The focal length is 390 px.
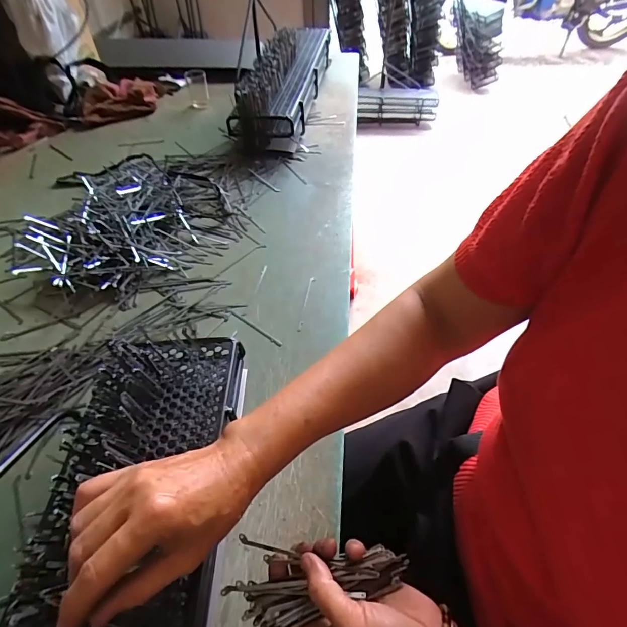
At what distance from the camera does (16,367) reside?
0.531m

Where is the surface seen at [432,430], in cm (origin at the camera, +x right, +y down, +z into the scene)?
(13.9, 13.7, 45.4)

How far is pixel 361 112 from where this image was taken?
2.254 metres

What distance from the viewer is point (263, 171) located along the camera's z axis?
2.781ft

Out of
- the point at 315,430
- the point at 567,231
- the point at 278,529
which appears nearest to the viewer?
the point at 567,231

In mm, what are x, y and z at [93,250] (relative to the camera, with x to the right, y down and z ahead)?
(-356, -101, 626)

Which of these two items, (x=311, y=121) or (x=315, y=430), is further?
(x=311, y=121)

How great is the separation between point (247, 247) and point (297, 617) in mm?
539

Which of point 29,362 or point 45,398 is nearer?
point 45,398

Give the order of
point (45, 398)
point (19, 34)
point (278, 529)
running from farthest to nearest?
point (19, 34) → point (45, 398) → point (278, 529)

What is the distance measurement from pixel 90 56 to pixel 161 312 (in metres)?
0.968

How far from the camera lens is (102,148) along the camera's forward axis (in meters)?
0.933

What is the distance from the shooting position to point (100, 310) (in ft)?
1.950

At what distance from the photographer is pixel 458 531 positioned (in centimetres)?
38.2

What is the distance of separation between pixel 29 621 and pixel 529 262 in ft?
1.323

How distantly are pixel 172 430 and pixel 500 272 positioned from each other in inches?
12.63

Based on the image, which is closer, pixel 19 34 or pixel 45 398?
pixel 45 398

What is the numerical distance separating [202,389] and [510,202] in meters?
0.326

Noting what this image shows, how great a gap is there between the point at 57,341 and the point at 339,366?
1.514 feet

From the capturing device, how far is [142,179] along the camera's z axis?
771 mm

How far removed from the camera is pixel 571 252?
23.5 cm

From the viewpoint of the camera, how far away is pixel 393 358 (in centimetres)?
32.9

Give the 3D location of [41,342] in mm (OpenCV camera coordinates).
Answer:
(-395, 42, 562)
